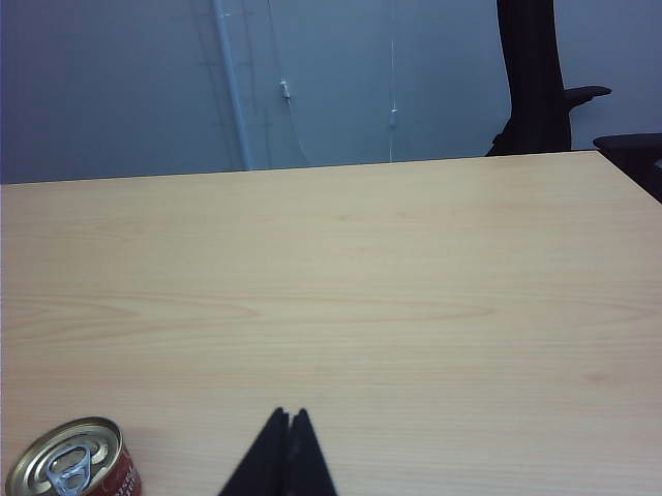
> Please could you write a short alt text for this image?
A pull-tab can on a mostly empty wooden table, seen from a gripper's camera.
> please estimate depth for the point at column 393, row 216
Measure in cm. Just the number.
55.3
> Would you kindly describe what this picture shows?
A small, mostly red can with a metal pull-tab top sits near the corner of a light wooden table, with dark gripper tips at the bottom edge, a bluish-grey wall behind and part of a black chair in the background.
> Which of these is closer to the viewer: the silver pull-tab lid at column 65, row 468 or the point at column 151, row 467?
silver pull-tab lid at column 65, row 468
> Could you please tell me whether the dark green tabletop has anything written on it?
The tabletop is actually light wood, with no visible writing.
> Which one is farther, camera-wise: the point at column 347, row 182 or the point at column 430, row 130?
point at column 430, row 130
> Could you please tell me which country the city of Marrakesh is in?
Marrakesh is in Morocco.
> Can you estimate how far the silver pull-tab lid at column 65, row 468 is from the point at column 347, row 182, in cm? Just the number.
49.7
